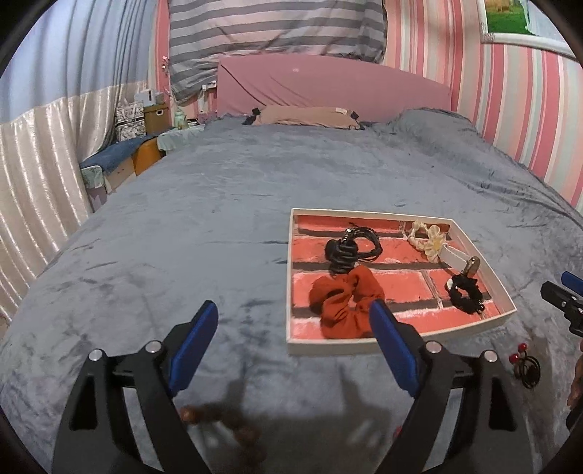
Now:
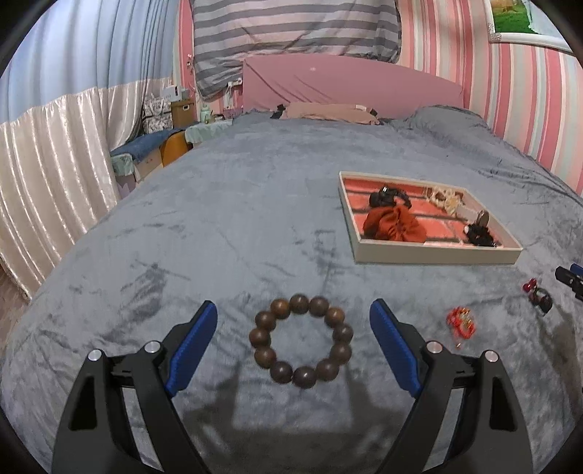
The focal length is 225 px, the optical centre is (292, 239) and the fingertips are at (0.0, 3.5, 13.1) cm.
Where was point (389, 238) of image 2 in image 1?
[336, 323]
